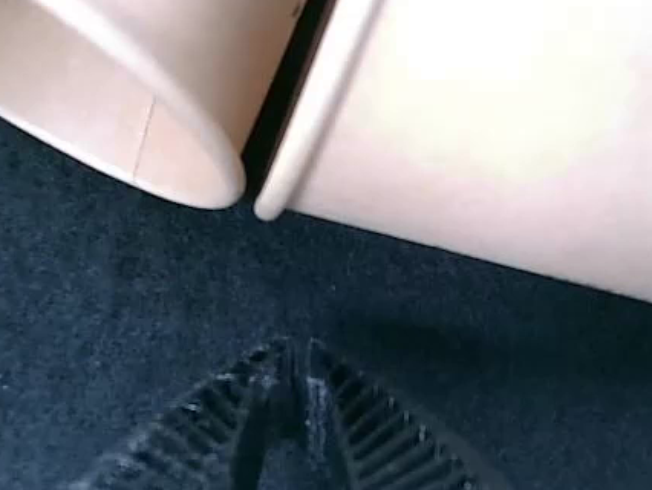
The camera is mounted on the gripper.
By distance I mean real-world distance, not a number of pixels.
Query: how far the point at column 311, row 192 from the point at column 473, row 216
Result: 2.4 cm
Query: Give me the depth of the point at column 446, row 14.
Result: 8.0 cm
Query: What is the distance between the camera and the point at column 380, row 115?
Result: 8.7 cm
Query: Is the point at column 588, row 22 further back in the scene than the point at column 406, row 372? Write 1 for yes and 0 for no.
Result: 0
